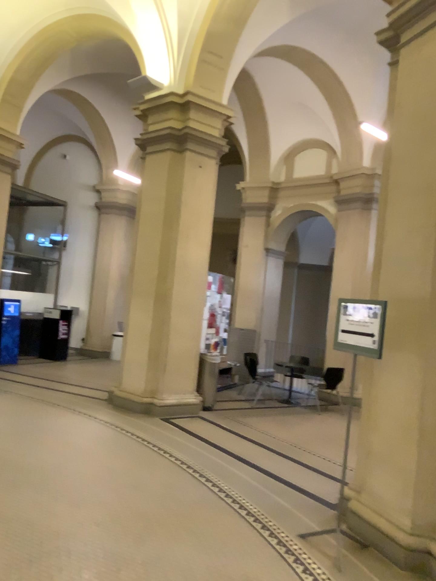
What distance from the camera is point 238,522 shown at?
146 inches

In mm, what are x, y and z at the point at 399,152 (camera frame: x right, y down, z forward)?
(1433, -1085, 3820)

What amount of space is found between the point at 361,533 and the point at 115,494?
1949mm

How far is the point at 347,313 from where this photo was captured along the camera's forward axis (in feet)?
11.5

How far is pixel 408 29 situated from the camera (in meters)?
3.85

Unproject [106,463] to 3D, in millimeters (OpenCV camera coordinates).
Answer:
(-1084, 1684, 4656)

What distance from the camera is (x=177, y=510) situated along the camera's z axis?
3795 millimetres

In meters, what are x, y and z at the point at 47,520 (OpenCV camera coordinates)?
(-1.22, 1.64, 3.42)

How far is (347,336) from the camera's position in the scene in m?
3.48

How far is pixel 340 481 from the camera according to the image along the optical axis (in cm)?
468

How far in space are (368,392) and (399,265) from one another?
1.12 meters

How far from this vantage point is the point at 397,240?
12.5 feet

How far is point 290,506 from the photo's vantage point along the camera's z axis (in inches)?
161

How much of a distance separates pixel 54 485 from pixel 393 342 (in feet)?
9.82

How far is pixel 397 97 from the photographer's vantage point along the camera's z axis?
3838mm
